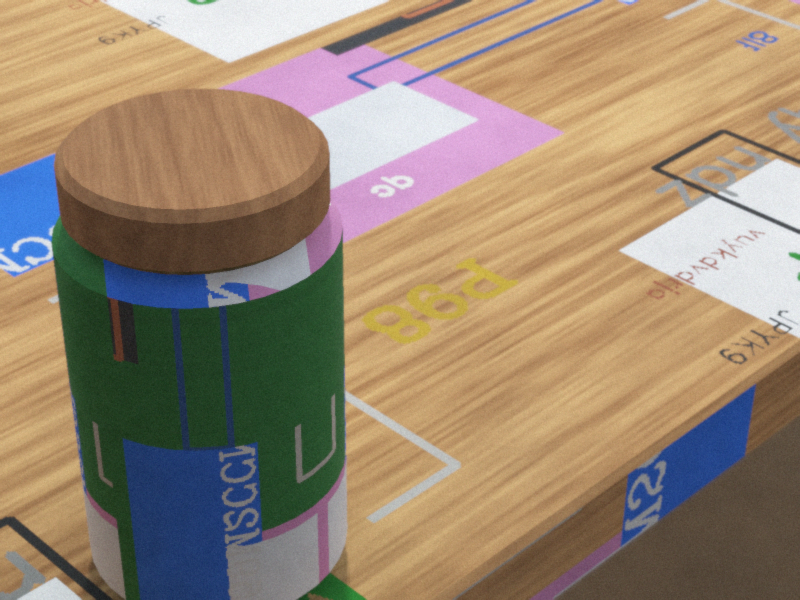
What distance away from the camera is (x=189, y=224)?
317 mm

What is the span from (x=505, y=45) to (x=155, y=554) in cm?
33.5

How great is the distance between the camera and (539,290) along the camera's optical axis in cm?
49.7

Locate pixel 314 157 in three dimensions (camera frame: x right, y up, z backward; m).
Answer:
(-0.017, 0.029, -0.335)

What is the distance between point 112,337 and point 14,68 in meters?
0.32

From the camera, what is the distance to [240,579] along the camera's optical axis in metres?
0.37

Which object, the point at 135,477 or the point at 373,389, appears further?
the point at 373,389

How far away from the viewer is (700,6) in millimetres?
677

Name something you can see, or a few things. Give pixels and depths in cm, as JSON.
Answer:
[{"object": "jar", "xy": [204, 344], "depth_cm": 33.0}]

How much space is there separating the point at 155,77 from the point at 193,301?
0.31 m

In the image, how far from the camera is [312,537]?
0.37 metres

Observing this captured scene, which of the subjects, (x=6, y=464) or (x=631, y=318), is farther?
(x=631, y=318)

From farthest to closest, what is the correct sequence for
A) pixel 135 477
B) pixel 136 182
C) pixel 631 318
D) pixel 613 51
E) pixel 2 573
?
pixel 613 51
pixel 631 318
pixel 2 573
pixel 135 477
pixel 136 182

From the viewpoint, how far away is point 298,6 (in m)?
0.67

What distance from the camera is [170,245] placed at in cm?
32.0

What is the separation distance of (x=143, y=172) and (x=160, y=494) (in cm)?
7.1

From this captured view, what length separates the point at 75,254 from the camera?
1.102 feet

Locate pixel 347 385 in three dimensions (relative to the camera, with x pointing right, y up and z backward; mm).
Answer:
(-15, -24, -456)
